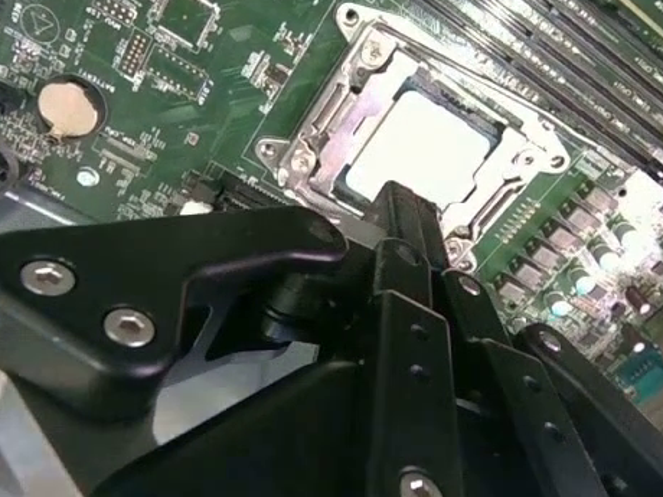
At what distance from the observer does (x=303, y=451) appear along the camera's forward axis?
0.07 metres

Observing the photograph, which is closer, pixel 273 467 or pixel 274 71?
pixel 273 467

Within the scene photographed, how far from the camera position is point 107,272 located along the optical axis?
79 millimetres

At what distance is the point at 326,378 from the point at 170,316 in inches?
0.95

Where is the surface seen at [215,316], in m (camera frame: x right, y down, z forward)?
(-0.019, 0.011, 0.097)

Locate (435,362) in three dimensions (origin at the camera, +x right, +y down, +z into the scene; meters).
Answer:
(0.016, 0.017, 0.086)

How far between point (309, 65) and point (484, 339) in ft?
0.43

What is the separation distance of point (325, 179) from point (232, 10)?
0.07m

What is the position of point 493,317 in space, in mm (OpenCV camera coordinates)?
(33, 14, 116)

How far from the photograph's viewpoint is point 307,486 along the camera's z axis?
66 millimetres

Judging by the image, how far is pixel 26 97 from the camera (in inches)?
8.13

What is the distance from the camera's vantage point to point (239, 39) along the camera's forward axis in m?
0.19

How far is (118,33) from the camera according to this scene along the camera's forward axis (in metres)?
0.19

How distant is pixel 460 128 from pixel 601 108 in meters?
0.05

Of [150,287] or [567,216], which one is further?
[567,216]

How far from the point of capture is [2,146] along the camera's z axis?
0.20m

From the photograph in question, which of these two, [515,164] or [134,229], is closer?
[134,229]

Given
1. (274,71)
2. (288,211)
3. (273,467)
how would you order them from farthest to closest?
(274,71), (288,211), (273,467)

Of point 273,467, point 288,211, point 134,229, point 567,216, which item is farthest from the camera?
point 567,216

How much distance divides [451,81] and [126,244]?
14.4 cm

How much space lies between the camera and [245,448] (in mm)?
68

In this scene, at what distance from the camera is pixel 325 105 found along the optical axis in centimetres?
19.9

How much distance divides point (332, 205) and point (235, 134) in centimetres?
4.5
